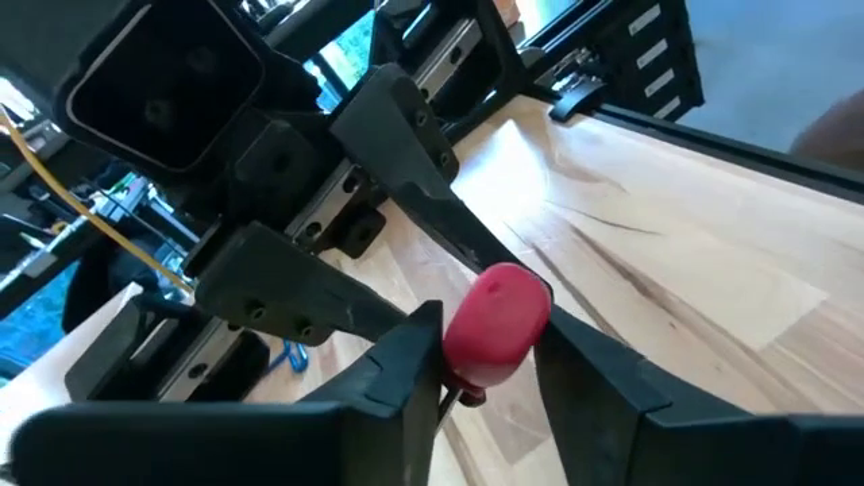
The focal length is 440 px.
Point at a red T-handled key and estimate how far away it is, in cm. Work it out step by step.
Pixel: (493, 332)
Opposite edges: (450, 326), (515, 369)
Size in the image = sqrt((515 - 450)^2 + (369 - 326)^2) = 78 px
Real size: about 1.5 cm
Depth = focal length * real size / size in the image = 440 * 1.5 / 78 = 8.5 cm
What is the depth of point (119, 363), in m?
0.124
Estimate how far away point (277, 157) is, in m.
0.136
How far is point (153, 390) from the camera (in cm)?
13.4
